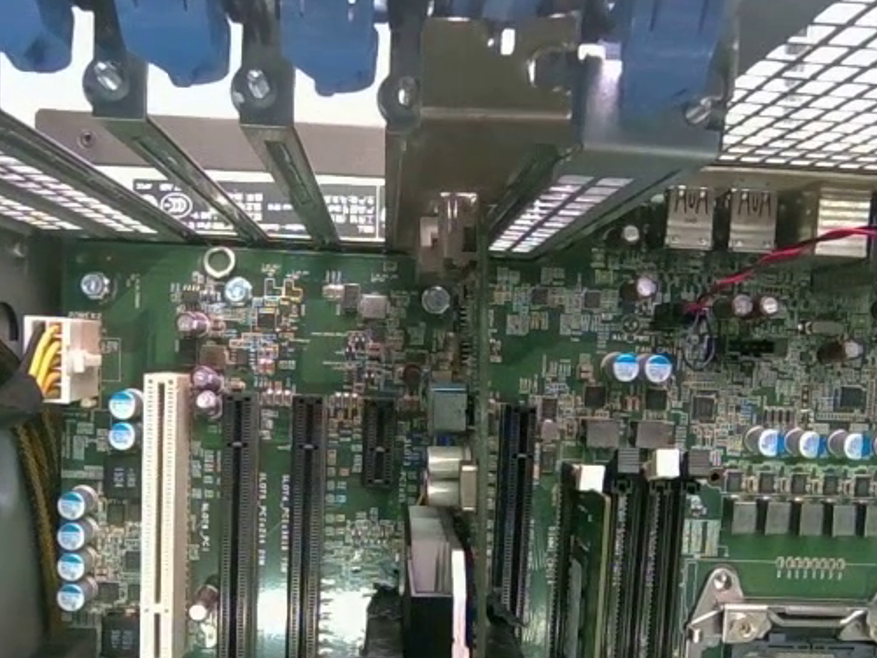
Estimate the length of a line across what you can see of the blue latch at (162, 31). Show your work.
Real size ≈ 1.3 cm
Edges: (121, 31), (228, 31)
Size in the image = 228 − 121 = 107 px
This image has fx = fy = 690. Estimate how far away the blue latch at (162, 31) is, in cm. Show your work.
Depth = focal length × real size / size in the image = 690 × 1.3 / 107 = 8.4 cm
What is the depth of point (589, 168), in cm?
10.6
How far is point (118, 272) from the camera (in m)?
0.201
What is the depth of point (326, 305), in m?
0.204
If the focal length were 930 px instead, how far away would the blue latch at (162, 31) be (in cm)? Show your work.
Depth = focal length × real size / size in the image = 930 × 1.3 / 107 = 11.3 cm
